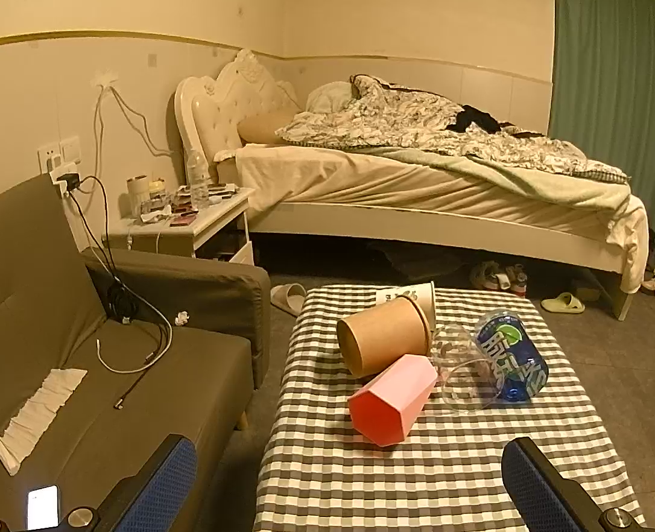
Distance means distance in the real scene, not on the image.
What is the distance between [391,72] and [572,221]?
1.88m

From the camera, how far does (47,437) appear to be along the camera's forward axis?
1.762 feet

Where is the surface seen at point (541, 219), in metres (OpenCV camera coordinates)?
(0.870, -0.227, 1.347)

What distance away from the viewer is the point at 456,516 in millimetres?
262

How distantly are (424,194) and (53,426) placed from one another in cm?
142.5

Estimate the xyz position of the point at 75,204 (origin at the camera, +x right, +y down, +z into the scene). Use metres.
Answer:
(-0.778, -0.228, 0.952)

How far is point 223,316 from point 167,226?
412mm

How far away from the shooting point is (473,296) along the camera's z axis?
604 mm

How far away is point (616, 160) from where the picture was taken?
2.40 metres

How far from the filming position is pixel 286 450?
334 mm

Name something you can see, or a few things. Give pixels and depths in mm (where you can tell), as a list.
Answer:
- pink faceted cup (392,400): 321 mm
- blue cup (513,358): 371 mm
- grey sofa (31,343): 666 mm
- lit phone (44,507)
- bed (423,174): 1408 mm
- clear glass cup (462,370)

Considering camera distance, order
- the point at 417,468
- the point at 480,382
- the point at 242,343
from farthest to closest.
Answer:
1. the point at 242,343
2. the point at 480,382
3. the point at 417,468

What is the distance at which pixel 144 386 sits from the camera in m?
0.69

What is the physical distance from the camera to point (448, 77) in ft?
8.18

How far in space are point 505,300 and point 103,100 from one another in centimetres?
132.1

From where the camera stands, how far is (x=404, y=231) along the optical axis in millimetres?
1493

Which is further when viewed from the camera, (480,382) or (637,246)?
(637,246)

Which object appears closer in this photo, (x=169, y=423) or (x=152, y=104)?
(x=169, y=423)
